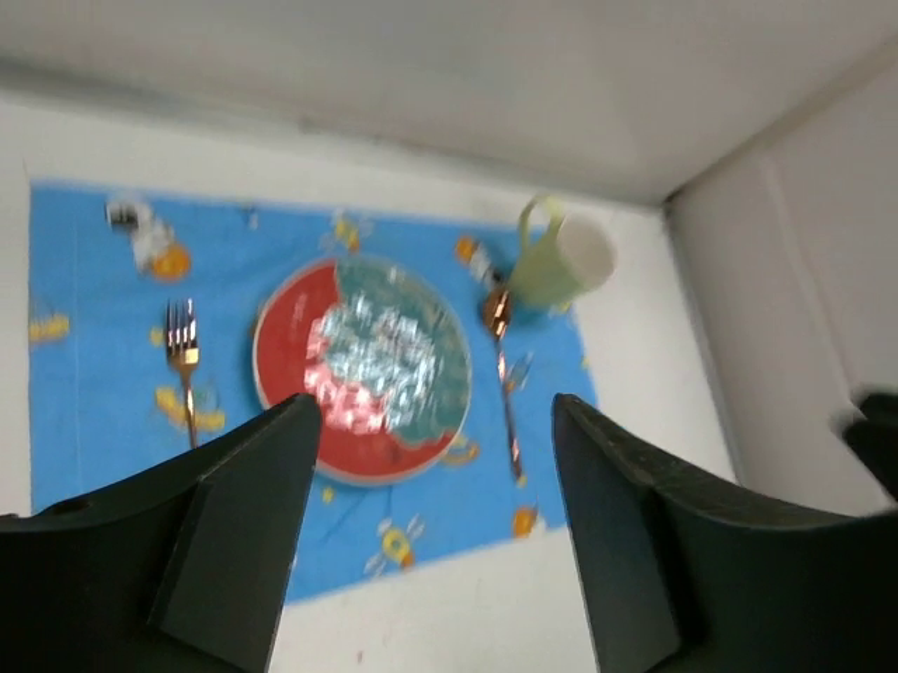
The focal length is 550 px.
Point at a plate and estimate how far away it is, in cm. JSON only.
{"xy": [357, 335], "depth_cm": 52.9}
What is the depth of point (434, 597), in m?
0.50
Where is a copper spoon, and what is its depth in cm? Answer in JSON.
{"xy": [497, 307], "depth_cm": 63.2}
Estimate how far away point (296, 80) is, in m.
0.53
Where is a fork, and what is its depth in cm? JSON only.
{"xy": [183, 349], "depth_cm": 45.0}
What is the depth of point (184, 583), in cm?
7.7
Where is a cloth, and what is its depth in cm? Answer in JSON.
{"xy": [114, 258], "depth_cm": 44.6}
